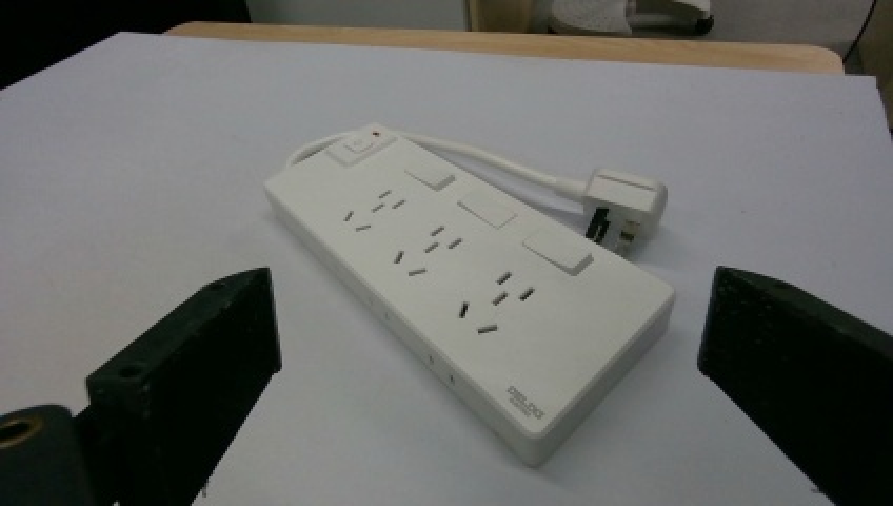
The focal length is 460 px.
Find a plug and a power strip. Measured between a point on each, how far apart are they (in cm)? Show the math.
Plug: at (624, 197), depth ~ 21.0 cm
Power strip: at (529, 315), depth ~ 18.0 cm
Offset across the image ~ 7.0 cm
Depth offset = 21.0 - 18.0 = 3.0 cm
Straight-line distance = sqrt(offset across the image**2 + depth offset**2) = sqrt(7.0**2 + 3.0**2) = 7.6 cm
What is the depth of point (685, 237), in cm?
23.1
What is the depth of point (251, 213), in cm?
29.2
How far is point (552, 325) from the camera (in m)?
0.175
